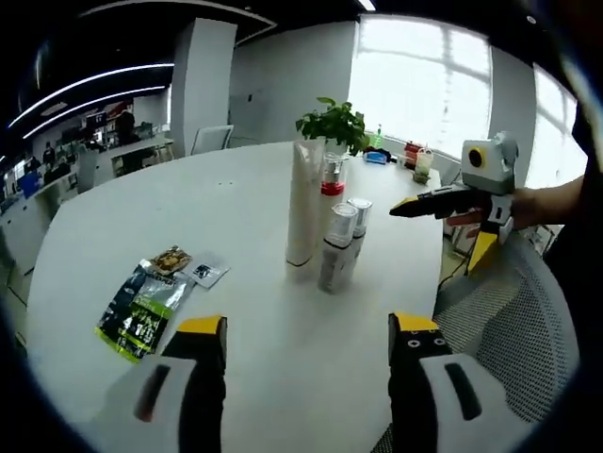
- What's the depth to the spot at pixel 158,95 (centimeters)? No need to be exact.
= 357
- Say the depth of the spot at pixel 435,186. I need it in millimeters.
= 895
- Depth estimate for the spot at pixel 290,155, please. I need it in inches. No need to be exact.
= 40
